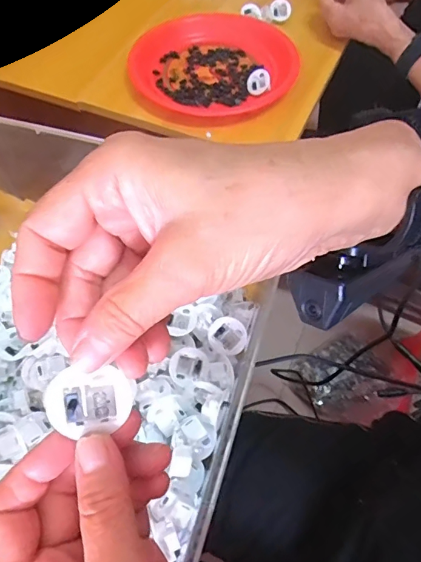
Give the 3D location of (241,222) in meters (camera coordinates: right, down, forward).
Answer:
(0.010, -0.019, 0.148)

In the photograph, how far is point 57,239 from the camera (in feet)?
0.558

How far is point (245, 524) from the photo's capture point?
44.0 centimetres

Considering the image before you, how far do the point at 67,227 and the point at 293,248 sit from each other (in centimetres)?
8.4

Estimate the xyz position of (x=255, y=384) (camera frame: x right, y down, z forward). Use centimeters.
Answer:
(9.2, 21.4, 93.2)

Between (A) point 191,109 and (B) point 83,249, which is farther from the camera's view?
(A) point 191,109

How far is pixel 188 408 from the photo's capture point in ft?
1.181

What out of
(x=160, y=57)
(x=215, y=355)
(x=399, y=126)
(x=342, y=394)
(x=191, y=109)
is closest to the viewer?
(x=399, y=126)

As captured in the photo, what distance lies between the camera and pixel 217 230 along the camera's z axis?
14.7cm

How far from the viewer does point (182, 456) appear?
12.69 inches

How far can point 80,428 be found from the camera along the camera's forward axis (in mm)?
184

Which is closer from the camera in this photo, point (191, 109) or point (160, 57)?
point (191, 109)

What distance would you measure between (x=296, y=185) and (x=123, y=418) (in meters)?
0.116

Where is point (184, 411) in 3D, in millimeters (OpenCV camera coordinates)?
(-21, 104, 358)

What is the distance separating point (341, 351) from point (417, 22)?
23.86 inches

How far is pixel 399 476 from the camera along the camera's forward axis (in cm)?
33.7

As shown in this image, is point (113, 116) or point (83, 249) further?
point (113, 116)

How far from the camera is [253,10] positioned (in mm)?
693

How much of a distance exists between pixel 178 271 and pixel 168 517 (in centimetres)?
22.7

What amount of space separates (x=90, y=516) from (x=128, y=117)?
1.817 ft

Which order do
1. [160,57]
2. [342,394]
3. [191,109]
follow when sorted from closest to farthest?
[191,109]
[160,57]
[342,394]

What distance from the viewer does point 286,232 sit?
15.1 cm

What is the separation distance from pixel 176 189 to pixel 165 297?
3.7cm
